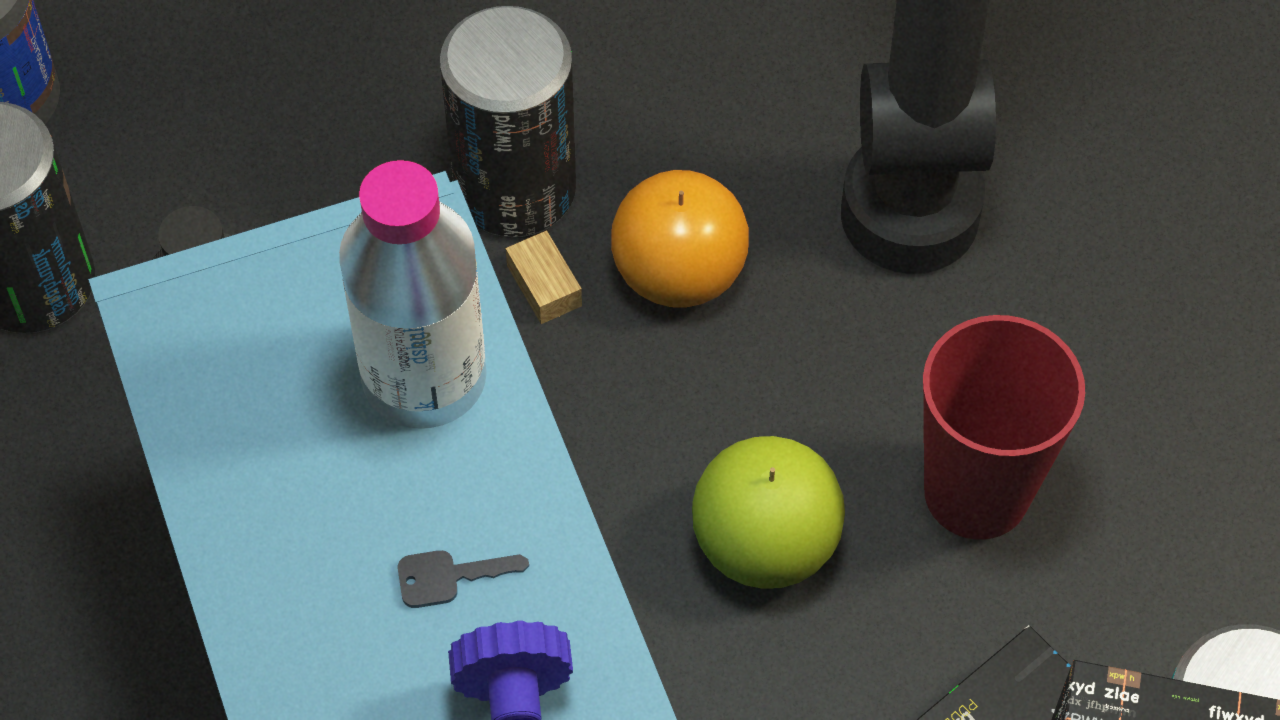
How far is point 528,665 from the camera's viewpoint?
100.1 centimetres

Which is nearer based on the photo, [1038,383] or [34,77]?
[1038,383]

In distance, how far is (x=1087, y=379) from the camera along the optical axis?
1336mm

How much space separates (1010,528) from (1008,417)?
0.183 feet

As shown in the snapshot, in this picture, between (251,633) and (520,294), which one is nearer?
(251,633)

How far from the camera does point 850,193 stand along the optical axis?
1354mm

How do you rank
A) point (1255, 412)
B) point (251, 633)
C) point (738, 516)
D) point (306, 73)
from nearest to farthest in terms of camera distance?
1. point (251, 633)
2. point (738, 516)
3. point (1255, 412)
4. point (306, 73)

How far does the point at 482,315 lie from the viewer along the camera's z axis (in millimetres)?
1120

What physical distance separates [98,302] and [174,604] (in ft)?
0.681

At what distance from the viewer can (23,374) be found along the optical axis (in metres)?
1.336

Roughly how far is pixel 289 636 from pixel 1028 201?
1.746ft

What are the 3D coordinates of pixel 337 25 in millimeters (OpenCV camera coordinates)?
(-170, -188, 1450)

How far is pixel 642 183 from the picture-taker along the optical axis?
1331 millimetres

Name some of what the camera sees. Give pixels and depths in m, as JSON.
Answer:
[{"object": "bottle", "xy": [413, 299], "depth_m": 1.006}, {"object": "cup", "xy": [995, 407], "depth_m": 1.281}]

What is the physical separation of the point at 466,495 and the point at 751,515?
7.67 inches

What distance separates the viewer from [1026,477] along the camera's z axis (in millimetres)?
1219

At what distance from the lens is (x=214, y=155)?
1405 mm

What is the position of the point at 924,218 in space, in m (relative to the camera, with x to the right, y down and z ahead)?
(0.148, -0.074, 1.344)
